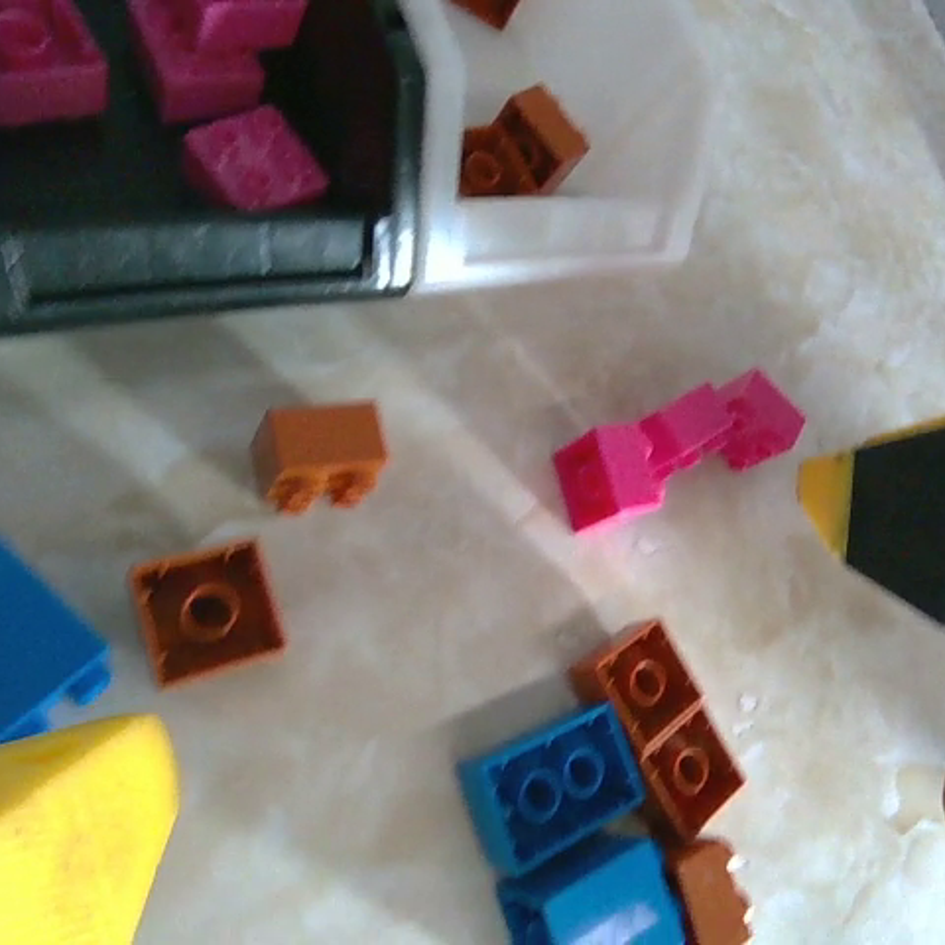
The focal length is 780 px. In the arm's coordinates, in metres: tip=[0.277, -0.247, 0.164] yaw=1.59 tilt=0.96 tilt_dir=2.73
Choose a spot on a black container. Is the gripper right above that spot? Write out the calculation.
Black container: at (193, 262)
Spot straight below the gripper: (281, 778)
Error right in the picture ≈ -0.050 m
Error up in the picture ≈ 0.128 m
Picture right, in the arm's axes = (cos(yaw), sin(yaw)) = (cos(1.59), sin(1.59)) = (-0.019, 1.000)
Picture up, in the arm's axes = (-sin(yaw), cos(yaw)) = (-1.000, -0.019)
Move = error right × picture right + error up × picture up = -0.050 × (-0.019, 1.000) + 0.128 × (-1.000, -0.019) = (-0.127, -0.052) m
Target = tip + move = (0.277, -0.247) + (-0.127, -0.052) = (0.150, -0.299) m
Distance to move = √((-0.127)² + (-0.052)²) = 0.137 m
Lined up (within 0.02 m)? 0.137 ≥ 0.02, so no
